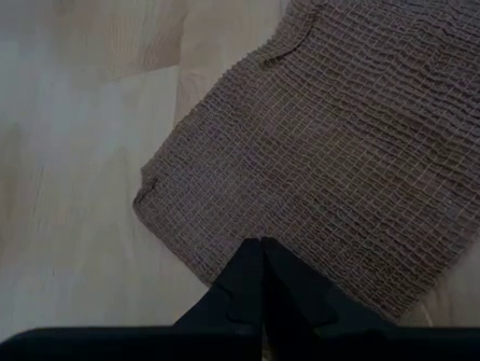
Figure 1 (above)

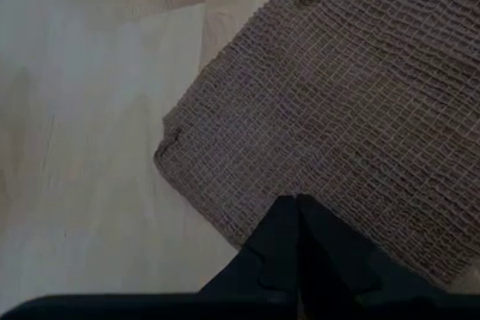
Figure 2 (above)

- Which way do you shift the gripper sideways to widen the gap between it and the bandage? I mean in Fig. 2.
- Left.
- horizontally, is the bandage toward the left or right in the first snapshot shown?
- Right.
